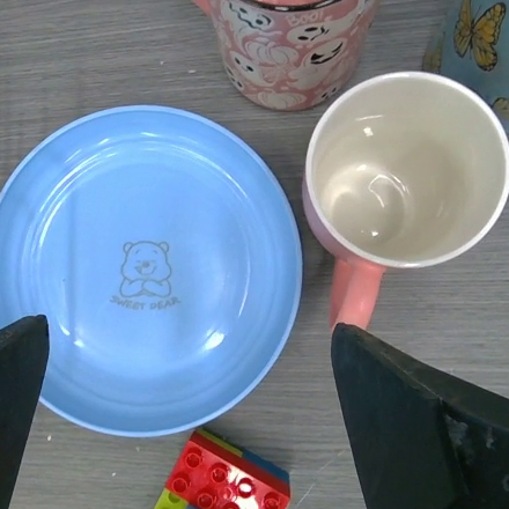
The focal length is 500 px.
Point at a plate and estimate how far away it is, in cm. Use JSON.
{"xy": [140, 244], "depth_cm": 32.5}
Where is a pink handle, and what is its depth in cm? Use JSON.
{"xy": [358, 274], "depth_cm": 21.9}
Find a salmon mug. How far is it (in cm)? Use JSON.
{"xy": [408, 163], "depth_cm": 28.0}
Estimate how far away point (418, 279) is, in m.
0.300
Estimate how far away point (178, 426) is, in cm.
29.1
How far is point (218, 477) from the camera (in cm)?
27.6
